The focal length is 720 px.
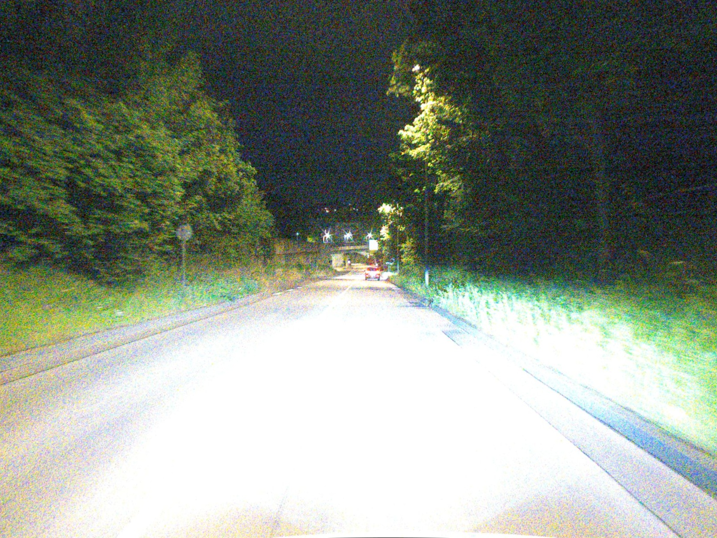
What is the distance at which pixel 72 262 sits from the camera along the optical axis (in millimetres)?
18720

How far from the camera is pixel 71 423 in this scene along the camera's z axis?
7203mm

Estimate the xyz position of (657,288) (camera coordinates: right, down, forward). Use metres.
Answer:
(5.21, 0.32, 12.44)

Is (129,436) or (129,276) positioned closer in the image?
(129,436)

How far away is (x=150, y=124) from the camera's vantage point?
2021 cm

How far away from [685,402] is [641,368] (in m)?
1.89

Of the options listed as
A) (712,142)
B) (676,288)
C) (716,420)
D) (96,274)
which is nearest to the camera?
(716,420)

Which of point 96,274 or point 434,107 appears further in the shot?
point 434,107

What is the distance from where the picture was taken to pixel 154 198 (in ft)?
67.3

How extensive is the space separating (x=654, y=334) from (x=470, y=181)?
18581 millimetres

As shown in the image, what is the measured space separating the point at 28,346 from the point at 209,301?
13.2 m

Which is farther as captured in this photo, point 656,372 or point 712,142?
point 712,142

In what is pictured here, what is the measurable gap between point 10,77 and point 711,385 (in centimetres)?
1544

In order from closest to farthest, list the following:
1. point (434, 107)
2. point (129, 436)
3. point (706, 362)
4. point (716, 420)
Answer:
point (716, 420) → point (129, 436) → point (706, 362) → point (434, 107)

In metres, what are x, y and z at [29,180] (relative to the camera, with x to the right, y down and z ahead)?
(-6.96, -1.78, 15.58)

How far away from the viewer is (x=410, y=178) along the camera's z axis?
167 feet

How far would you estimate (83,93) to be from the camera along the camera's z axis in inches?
756

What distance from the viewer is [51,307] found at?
1557 centimetres

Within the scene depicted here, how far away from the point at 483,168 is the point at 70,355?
2022 centimetres

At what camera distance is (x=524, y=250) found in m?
21.8

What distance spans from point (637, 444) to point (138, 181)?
16.1m

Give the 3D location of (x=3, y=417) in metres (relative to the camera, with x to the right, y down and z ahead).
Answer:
(-3.56, 1.42, 7.42)

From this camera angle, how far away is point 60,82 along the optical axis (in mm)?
18075
